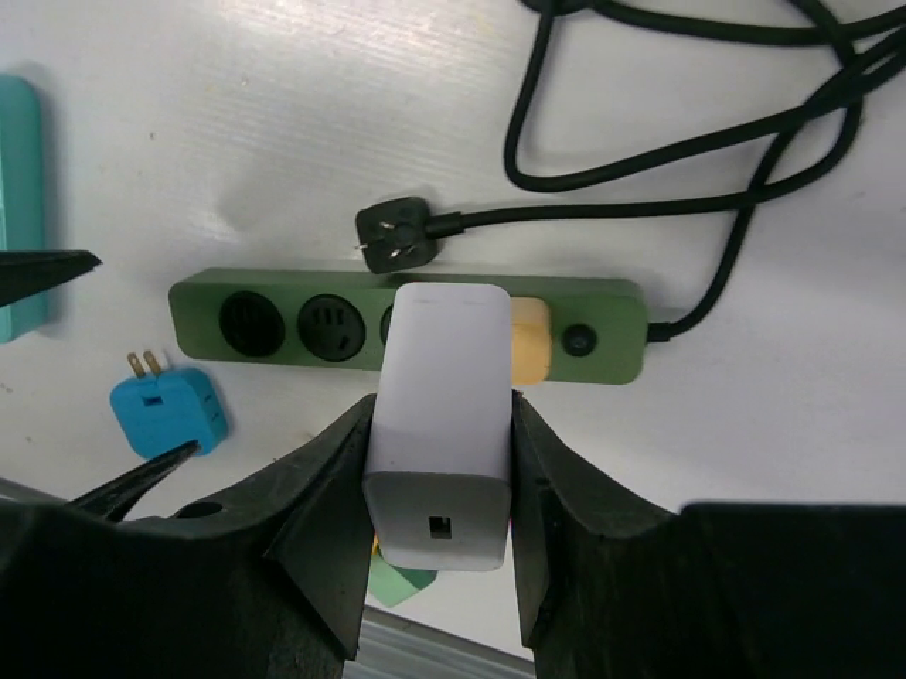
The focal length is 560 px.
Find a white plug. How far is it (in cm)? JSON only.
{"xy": [435, 487], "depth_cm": 11.3}
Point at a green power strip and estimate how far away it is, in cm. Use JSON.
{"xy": [234, 314], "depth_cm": 29.3}
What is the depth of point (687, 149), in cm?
23.1
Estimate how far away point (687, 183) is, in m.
0.259
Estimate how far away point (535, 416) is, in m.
0.126
